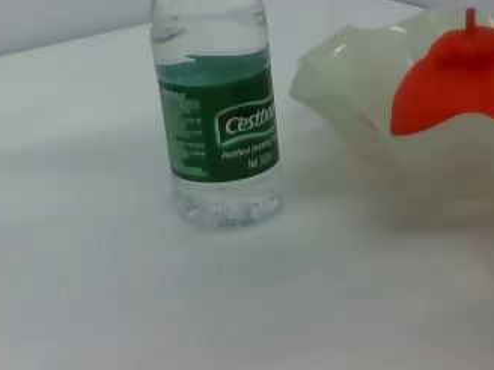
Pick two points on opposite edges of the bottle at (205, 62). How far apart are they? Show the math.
Real size ≈ 5.7 cm
Edge pixels: (156, 67), (268, 56)
Apparent size = sqrt((268 - 156)^2 + (67 - 56)^2) = 113 px
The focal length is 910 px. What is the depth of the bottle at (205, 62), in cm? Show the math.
Distance from the camera = focal length * real size / apparent size = 910 * 5.7 / 113 = 45.9 cm
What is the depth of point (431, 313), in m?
0.38
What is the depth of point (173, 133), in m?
0.47
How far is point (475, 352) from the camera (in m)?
0.35
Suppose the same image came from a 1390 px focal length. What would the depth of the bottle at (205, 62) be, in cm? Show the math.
Distance from the camera = focal length * real size / apparent size = 1390 * 5.7 / 113 = 70.1 cm
